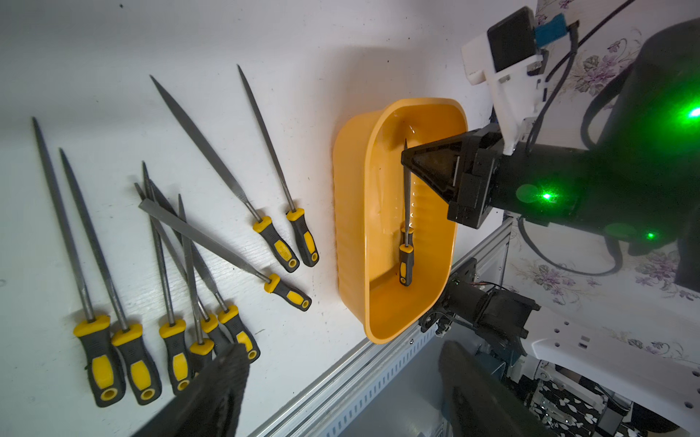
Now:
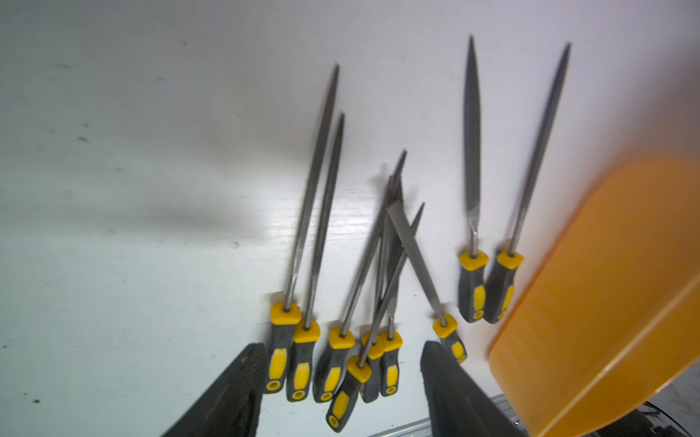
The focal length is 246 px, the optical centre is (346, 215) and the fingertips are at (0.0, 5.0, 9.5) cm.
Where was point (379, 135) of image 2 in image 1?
[109, 157]
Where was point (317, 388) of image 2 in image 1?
[171, 382]
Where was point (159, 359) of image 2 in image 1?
out of view
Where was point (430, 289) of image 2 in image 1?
[235, 259]
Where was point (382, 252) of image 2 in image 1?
[171, 243]
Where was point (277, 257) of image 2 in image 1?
[59, 279]
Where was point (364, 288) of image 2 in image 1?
[174, 278]
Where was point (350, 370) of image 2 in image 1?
[192, 350]
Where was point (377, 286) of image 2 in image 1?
[185, 273]
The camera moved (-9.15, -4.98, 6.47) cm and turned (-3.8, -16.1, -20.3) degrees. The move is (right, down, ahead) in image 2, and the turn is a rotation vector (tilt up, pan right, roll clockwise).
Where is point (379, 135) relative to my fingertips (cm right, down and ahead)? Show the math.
Match in image 1: (109, 157)
Lens distortion: small
Corrected for the turn = (109, 157) rotated by (3.8, 16.1, 20.3) degrees = (241, 96)
Shift in x = 241 - 379 = -138 px
Pixels from centre = 241 - 346 = -105 px
Depth = (focal length * move right - pixels from centre * move ahead) / shift = (246 * (-9.15) - (-105) * 6.47) / (-138) = (-2250.9 - (-679.35)) / (-138) = -1571.55 / (-138) = 11.4 cm
Right of the camera: about 1.5 cm
Down from the camera: about -3.5 cm
From the fingertips = (right, down, depth) - fingertips = (1.5, -3.5, 11.4) - (0.0, 5.0, 9.5) = (1.5, -8.5, 1.9) cm
Between the fingers? no
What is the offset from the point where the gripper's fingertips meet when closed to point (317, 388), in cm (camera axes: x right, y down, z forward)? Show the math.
Match in image 1: (171, 382)
Lens distortion: small
Corrected for the turn = (171, 382) rotated by (3.8, 16.1, 20.3) degrees = (228, 290)
Shift in y = 290 - 388 = -98 px
Pixels from centre = 290 - 215 = 75 px
Depth = (focal length * move down - pixels from centre * move ahead) / shift = (246 * (-4.98) - 75 * 6.47) / (-98) = (-1225.08 - 485.25) / (-98) = -1710.33 / (-98) = 17.5 cm
Right of the camera: about -2.0 cm
Down from the camera: about 11.6 cm
From the fingertips = (right, down, depth) - fingertips = (-2.0, 11.6, 17.5) - (0.0, 5.0, 9.5) = (-2.0, 6.6, 8.0) cm
Between the fingers? no
